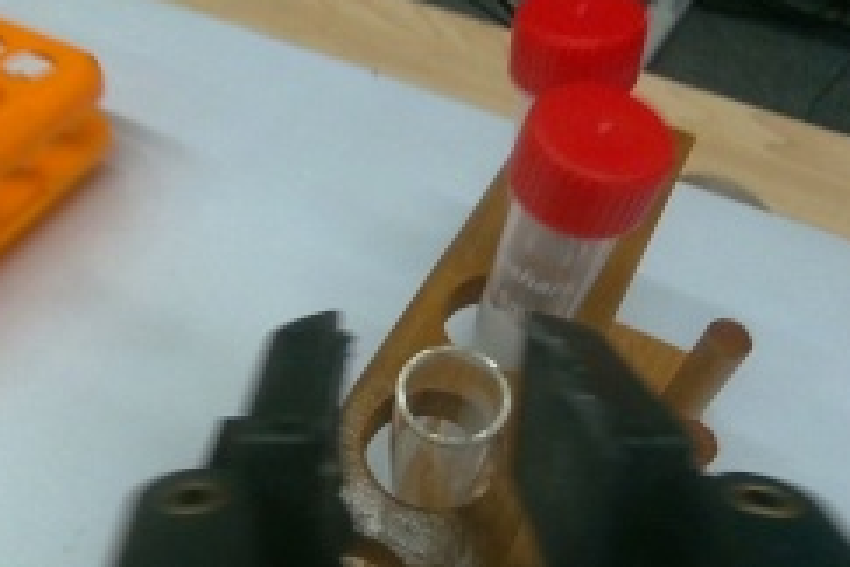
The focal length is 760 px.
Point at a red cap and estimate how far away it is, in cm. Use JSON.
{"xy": [596, 145], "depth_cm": 10.1}
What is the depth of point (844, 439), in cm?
22.6
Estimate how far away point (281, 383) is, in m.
0.088
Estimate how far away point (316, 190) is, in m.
0.287
